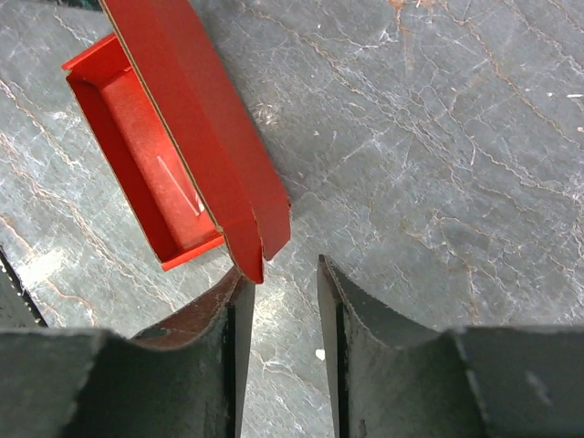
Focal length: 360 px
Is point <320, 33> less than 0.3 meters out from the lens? Yes.
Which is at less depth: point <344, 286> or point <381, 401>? Going with point <381, 401>.
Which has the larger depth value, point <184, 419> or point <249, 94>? Farther: point <249, 94>
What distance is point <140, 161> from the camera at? 0.222 meters.
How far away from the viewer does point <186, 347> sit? It's roughly 0.061 meters from the lens.
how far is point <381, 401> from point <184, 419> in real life Looks like 0.035 meters.
